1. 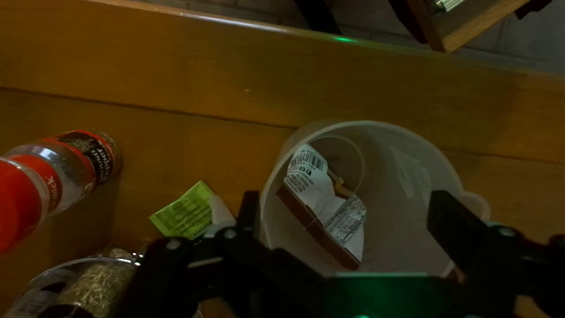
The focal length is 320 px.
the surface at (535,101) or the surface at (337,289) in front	the surface at (337,289)
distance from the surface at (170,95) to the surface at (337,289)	25.6cm
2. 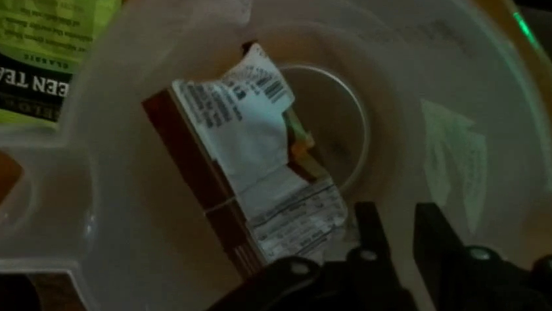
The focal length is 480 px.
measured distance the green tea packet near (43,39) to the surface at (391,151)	18.0cm
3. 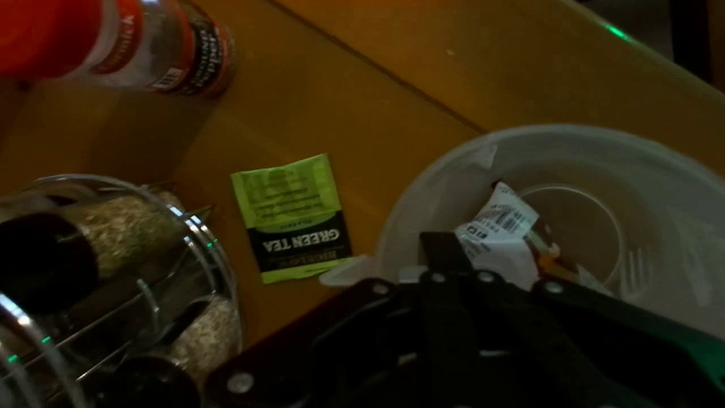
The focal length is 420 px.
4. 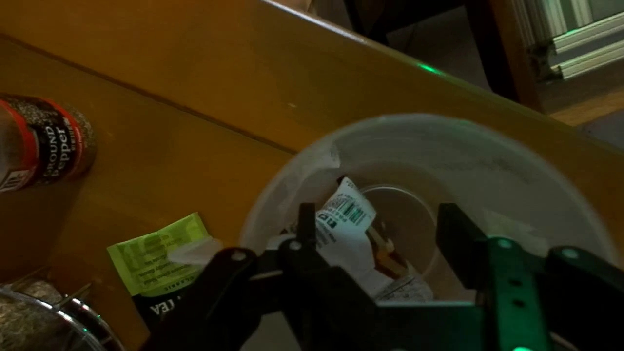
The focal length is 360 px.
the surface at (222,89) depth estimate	23.1cm
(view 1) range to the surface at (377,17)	111.6cm
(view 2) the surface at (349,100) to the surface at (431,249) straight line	10.9cm
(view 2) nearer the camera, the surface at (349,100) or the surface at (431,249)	the surface at (431,249)
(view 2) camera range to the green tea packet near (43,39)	24.8cm
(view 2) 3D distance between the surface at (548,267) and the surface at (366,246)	4.6cm
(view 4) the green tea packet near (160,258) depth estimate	24.0cm
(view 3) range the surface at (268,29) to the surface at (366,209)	12.5cm
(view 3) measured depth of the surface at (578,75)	23.4cm
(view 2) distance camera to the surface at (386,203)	24.0cm
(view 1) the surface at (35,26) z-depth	27.0cm
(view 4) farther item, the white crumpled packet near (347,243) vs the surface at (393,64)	the surface at (393,64)
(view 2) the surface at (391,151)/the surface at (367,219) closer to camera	the surface at (367,219)
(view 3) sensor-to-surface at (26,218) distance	18.2cm
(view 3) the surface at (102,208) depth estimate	21.2cm
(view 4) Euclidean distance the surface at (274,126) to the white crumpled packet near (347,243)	10.1cm
